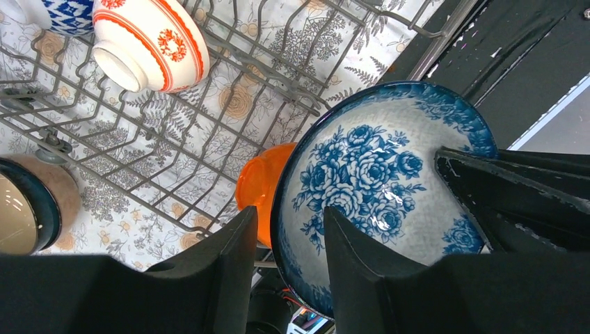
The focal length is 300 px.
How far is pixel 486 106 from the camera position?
12.22 inches

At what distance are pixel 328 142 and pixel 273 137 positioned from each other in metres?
0.211

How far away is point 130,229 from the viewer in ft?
1.426

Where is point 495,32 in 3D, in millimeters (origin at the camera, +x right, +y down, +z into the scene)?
(194, -134, 288)

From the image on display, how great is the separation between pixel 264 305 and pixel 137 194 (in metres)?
0.229

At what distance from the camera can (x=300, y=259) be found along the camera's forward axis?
0.151 m

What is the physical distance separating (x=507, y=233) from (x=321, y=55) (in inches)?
9.68

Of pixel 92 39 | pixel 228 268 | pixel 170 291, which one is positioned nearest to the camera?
pixel 170 291

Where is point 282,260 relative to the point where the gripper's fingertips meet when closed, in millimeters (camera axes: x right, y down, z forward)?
(-4, 23, -11)

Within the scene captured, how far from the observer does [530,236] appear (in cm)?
12.8

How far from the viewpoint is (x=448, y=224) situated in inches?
6.52

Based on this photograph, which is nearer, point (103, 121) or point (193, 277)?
point (193, 277)

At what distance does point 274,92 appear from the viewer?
0.339 metres

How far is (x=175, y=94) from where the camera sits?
350 millimetres

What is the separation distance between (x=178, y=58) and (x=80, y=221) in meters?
0.334

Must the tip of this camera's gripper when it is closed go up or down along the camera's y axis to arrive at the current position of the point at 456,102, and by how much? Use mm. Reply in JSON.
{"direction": "up", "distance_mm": 49}

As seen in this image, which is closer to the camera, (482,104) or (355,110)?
(355,110)

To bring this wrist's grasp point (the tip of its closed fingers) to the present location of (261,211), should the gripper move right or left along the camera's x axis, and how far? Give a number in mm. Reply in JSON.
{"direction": "left", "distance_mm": 29}

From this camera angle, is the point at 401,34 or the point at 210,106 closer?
the point at 401,34

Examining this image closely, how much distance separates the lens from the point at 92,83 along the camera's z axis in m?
0.366

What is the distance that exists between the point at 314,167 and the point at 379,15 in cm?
22.4

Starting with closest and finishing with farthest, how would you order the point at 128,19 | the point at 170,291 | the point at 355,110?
1. the point at 170,291
2. the point at 355,110
3. the point at 128,19

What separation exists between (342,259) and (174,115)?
33.2 centimetres

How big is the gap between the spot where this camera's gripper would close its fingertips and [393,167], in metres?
0.063

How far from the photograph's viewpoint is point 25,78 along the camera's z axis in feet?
1.234

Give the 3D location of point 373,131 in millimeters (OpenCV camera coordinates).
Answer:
(41, -21, 159)

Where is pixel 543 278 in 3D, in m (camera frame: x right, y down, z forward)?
(0.027, 0.012, 0.033)
